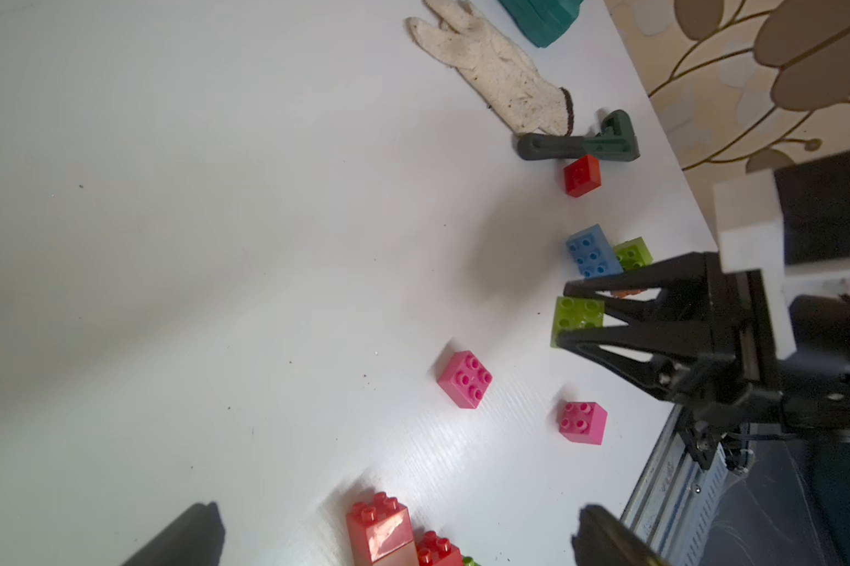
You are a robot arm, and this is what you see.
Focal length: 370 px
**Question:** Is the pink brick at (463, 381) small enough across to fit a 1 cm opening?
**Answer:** No.

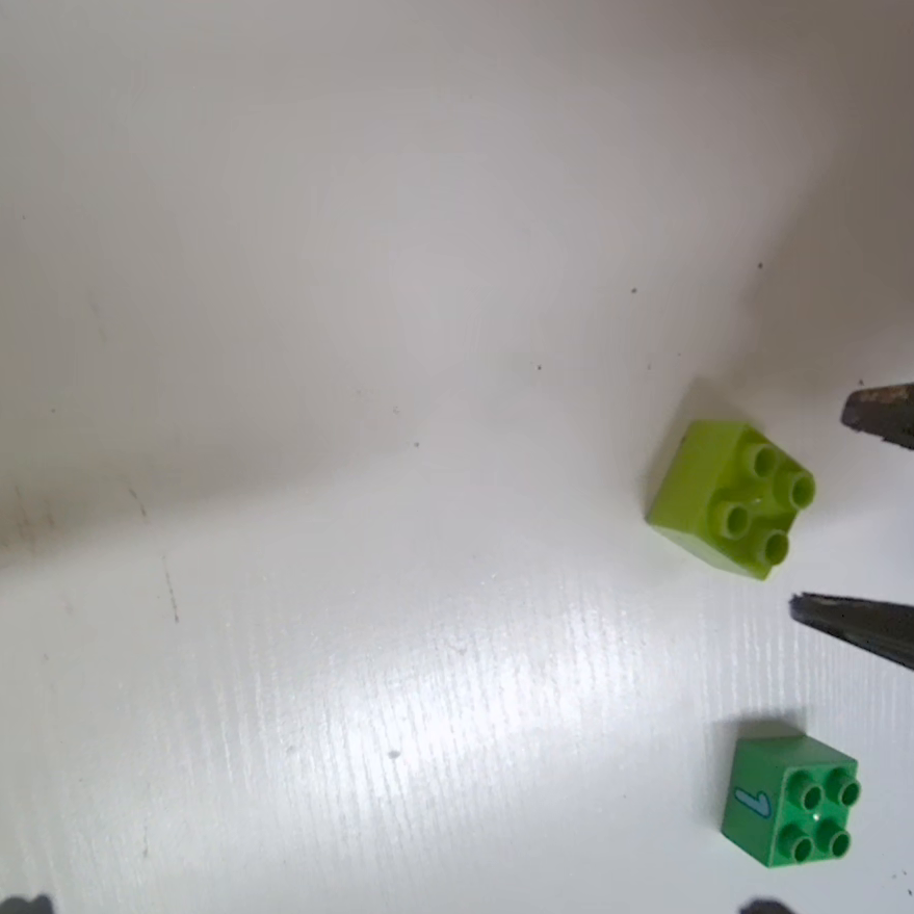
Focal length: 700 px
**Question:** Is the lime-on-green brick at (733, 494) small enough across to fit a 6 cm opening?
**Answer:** Yes.

